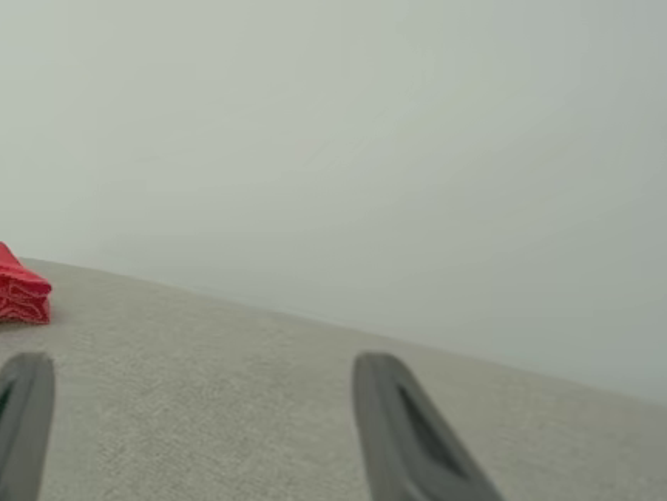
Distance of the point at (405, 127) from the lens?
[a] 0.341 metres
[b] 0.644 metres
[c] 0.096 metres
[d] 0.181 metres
b
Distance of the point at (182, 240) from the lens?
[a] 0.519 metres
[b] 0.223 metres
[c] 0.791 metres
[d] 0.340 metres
c
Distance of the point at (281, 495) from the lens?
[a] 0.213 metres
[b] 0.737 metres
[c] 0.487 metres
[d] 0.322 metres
d
